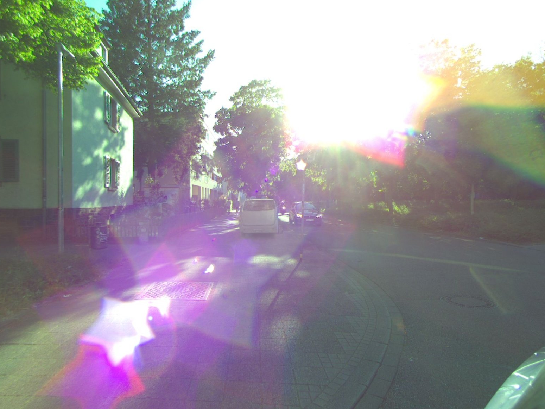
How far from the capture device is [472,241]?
44.4 feet

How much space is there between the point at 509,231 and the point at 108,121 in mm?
16881

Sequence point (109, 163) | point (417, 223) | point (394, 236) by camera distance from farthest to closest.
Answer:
point (417, 223) → point (109, 163) → point (394, 236)

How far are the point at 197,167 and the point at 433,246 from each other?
1146 inches

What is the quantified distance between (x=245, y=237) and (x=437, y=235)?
851cm

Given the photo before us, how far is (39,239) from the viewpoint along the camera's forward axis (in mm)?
11012

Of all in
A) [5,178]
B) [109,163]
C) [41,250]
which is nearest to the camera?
[41,250]

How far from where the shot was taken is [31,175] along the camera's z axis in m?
11.0

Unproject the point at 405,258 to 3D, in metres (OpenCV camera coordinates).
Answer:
(3.46, 1.37, 9.49)

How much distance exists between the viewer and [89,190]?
509 inches

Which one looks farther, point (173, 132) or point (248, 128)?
point (173, 132)

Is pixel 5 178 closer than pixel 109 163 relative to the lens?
Yes

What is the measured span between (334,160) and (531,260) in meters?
29.6

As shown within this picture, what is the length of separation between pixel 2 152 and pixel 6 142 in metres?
0.35

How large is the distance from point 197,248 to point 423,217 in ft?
49.6

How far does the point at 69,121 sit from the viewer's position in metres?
11.2

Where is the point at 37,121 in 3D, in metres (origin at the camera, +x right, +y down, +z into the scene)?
(-7.86, -2.68, 11.02)

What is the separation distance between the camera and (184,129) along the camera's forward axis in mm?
31356

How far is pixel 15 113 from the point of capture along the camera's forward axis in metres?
10.9

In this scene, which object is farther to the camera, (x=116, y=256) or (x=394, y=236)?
(x=394, y=236)

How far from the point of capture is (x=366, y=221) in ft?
89.7

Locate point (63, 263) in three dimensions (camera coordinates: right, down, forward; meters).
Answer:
(-4.15, 1.14, 6.63)

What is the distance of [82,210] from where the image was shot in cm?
1212
